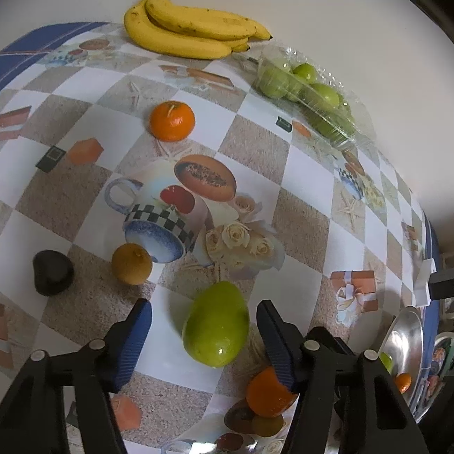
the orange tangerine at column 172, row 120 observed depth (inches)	5.6
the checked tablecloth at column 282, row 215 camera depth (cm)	17.9
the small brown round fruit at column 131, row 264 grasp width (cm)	2.6
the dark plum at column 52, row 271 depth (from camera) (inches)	4.1
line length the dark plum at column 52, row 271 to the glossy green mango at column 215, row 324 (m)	0.100
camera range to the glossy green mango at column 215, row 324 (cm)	11.1
